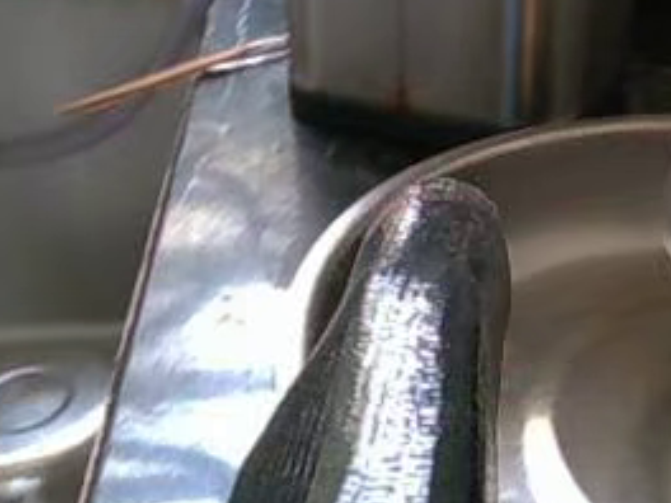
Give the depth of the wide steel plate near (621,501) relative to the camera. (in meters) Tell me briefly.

The wide steel plate near (621,501) appears at a camera distance of 0.212 m.

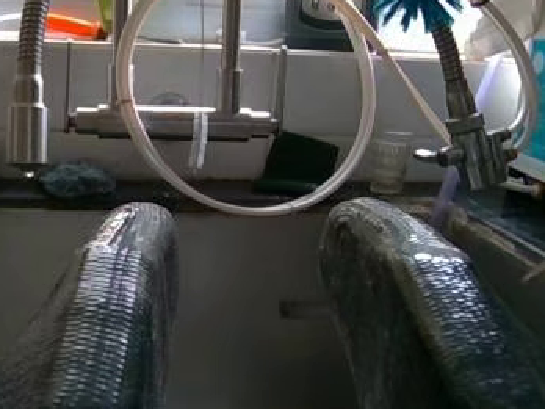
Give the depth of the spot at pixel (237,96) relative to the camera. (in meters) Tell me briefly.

The spot at pixel (237,96) appears at a camera distance of 0.545 m.

